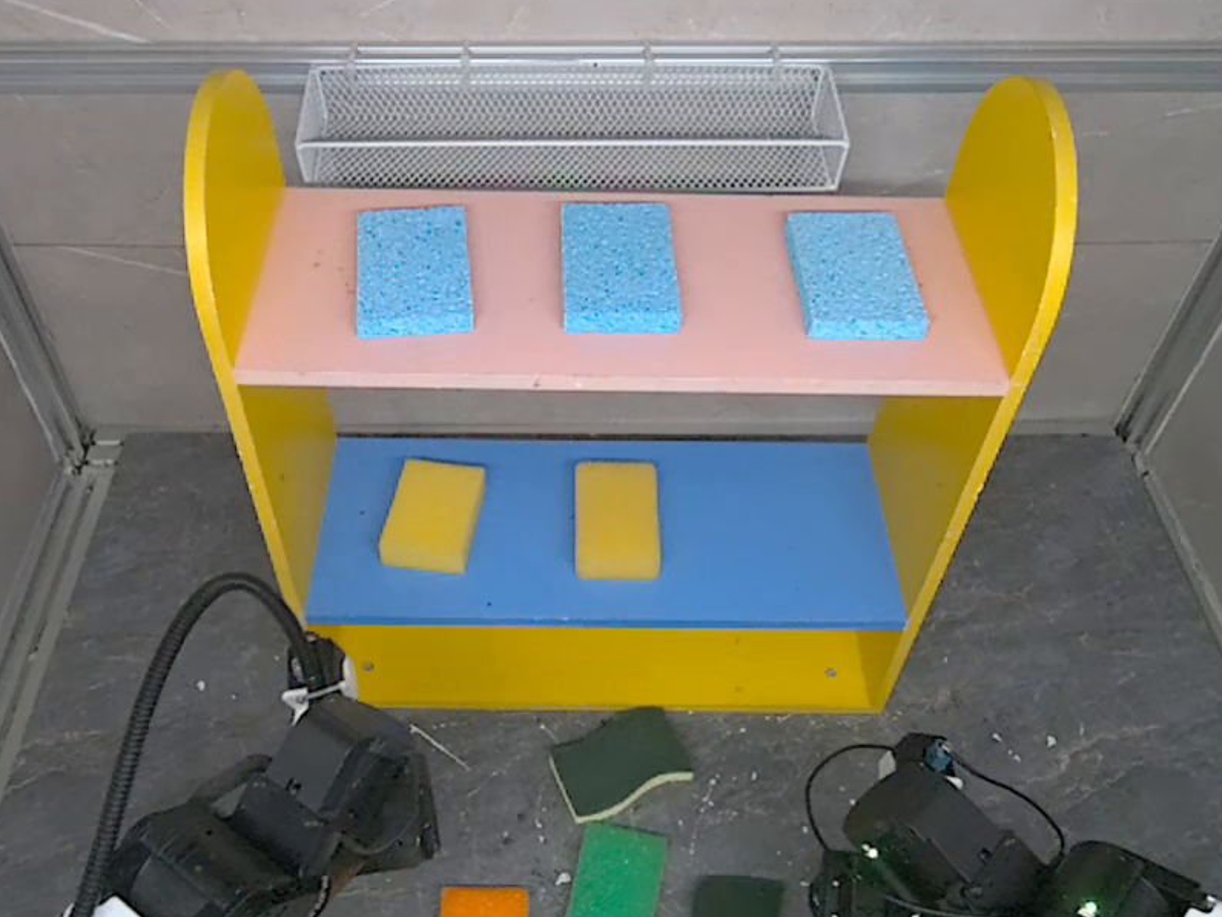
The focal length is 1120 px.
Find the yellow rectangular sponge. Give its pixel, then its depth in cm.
(617, 512), 94.9 cm
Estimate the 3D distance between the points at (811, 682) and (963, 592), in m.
0.205
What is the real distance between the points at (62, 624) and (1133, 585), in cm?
105.0
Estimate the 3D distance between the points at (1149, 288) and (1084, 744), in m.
0.469
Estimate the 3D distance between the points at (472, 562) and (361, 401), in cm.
39.3
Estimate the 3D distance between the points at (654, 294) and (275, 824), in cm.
39.8
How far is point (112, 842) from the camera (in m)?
0.512
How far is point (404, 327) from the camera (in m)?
0.715
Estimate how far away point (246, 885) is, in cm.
52.3
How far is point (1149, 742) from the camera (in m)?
0.994
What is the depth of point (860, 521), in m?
0.962
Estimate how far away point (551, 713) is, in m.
1.004
